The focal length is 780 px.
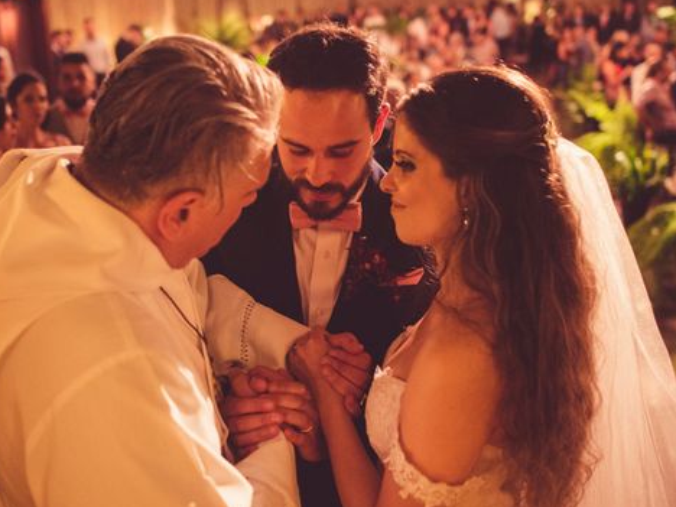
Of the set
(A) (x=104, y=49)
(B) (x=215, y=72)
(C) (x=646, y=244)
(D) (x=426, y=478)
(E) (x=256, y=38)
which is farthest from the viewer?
(E) (x=256, y=38)

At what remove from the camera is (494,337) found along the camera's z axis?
5.40 ft

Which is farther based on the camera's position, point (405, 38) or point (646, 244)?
point (405, 38)

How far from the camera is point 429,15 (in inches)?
716

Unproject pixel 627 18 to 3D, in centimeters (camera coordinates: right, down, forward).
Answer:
(588, -479, 1606)

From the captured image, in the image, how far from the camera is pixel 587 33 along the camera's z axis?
14.1m

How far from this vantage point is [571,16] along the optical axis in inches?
652

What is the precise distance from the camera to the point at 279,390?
1728mm

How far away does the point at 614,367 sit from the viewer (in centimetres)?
202

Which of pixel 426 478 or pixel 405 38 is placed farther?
pixel 405 38

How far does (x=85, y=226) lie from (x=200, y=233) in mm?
200

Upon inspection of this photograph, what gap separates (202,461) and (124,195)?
45 cm

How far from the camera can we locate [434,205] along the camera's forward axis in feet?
5.73

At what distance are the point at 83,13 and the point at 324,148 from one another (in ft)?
44.0

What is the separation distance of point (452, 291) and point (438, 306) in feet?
0.16

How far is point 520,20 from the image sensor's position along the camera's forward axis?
18.8 metres

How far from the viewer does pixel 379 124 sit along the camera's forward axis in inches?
94.2

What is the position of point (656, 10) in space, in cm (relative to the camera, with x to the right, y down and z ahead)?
(662, -506, 1646)

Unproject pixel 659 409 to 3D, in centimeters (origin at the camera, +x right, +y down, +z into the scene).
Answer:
(90, 43, 223)

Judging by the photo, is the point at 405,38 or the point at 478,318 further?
the point at 405,38

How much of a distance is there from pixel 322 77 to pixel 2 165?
1.02 metres

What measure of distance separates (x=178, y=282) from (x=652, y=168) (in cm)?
615

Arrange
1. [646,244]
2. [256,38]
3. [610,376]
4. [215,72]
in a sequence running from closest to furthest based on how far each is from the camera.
1. [215,72]
2. [610,376]
3. [646,244]
4. [256,38]
